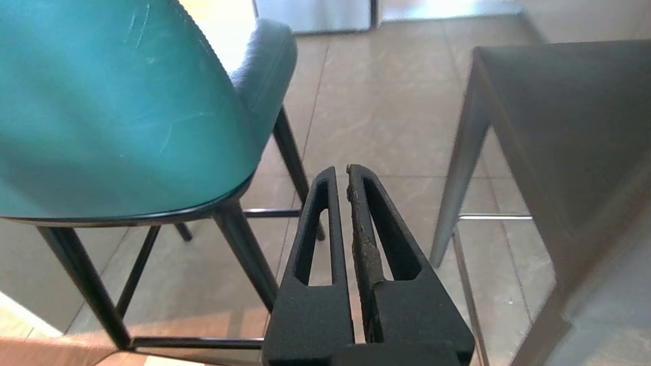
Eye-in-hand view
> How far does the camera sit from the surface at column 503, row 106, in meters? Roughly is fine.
0.43
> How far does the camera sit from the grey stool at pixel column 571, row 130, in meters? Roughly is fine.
0.38
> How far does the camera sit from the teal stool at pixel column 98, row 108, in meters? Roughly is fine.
0.26
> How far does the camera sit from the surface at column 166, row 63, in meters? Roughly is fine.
0.26
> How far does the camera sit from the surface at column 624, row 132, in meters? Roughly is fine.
0.36
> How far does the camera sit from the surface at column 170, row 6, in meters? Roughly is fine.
0.25
